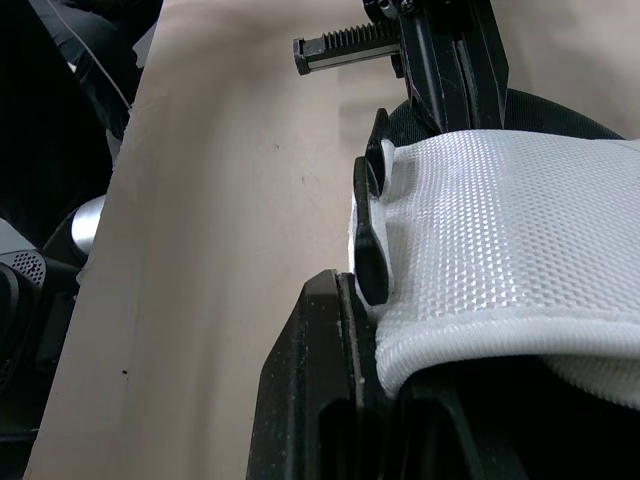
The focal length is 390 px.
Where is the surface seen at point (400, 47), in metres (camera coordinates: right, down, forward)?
(0.030, -0.074, 0.147)

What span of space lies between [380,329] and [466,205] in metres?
0.032

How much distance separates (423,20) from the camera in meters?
0.131

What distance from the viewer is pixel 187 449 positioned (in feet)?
0.391

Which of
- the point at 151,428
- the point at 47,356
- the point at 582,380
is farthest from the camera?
the point at 47,356

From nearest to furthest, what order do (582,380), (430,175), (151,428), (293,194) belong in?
(582,380), (430,175), (151,428), (293,194)

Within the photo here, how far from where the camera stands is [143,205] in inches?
7.06

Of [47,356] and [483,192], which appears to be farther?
[47,356]

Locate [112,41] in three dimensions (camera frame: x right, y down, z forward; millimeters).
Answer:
(-455, -439, 840)

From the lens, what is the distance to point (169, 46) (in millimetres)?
257

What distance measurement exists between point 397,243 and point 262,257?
0.289 feet

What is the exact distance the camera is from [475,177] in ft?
0.278

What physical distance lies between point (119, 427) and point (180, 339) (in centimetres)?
3.3

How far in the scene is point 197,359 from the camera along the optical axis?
135 millimetres

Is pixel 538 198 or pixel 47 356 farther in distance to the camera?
pixel 47 356

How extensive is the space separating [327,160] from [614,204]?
4.78 inches

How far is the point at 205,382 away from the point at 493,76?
13.6 cm

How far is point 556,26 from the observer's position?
208 mm

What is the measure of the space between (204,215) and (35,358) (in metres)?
0.181

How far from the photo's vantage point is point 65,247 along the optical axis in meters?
0.338

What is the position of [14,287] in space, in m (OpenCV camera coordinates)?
(-0.212, 0.031, 0.267)

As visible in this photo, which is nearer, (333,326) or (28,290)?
(333,326)

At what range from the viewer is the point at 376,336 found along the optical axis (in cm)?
6.2
